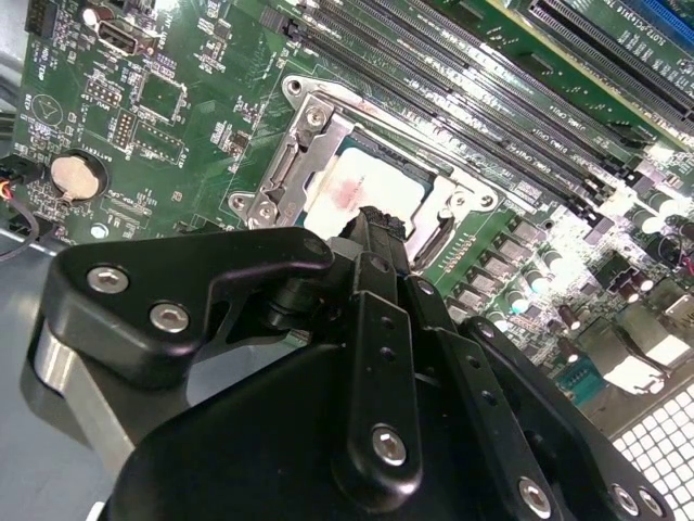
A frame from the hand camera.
Looking through the camera, the spot at pixel <80, 365> is about 6.6 cm away.
Of the spot at pixel <415, 309> and the spot at pixel <676, 258>, the camera is closer to the spot at pixel <415, 309>.
In camera coordinates, the spot at pixel <184, 177> has a depth of 18.7 cm.
The difference in camera distance, the spot at pixel <15, 164> minus the spot at pixel <174, 249>, is 9.5 cm.
From the spot at pixel <676, 258> to the spot at pixel <15, 164> it is 28.2 cm.
Looking through the camera, the spot at pixel <400, 348> is about 8.6 cm away.
